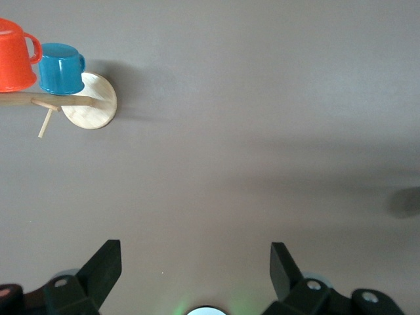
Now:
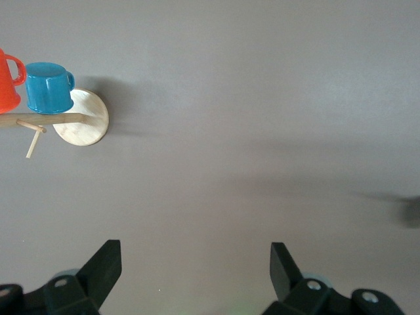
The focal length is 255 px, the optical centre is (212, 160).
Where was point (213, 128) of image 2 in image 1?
[220, 115]
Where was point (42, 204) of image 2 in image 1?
[49, 185]
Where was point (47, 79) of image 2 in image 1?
[60, 60]
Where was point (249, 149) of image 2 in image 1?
[254, 137]
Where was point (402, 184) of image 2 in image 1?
[402, 176]
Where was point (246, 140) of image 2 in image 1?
[252, 128]
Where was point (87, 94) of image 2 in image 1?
[96, 78]
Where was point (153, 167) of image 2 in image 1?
[160, 152]
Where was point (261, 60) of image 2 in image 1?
[269, 49]
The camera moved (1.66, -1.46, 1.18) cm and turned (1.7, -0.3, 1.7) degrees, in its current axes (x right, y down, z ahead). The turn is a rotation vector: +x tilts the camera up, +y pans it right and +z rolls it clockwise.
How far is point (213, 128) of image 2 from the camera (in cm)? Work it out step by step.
Same point in image 1: (220, 115)
Lens distortion: small
Corrected for the turn = (220, 115) rotated by (-1.7, 0.3, -1.7) degrees = (220, 123)
Disparity in x = 220 - 213 = 7 px, too small to triangulate
Estimated depth: about 59.5 cm
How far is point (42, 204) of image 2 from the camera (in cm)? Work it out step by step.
Same point in image 1: (49, 185)
Lens distortion: small
Corrected for the turn = (49, 185) rotated by (-1.7, 0.3, -1.7) degrees = (51, 197)
Disparity in x = 51 - 42 = 9 px, too small to triangulate
Estimated depth: about 63.8 cm
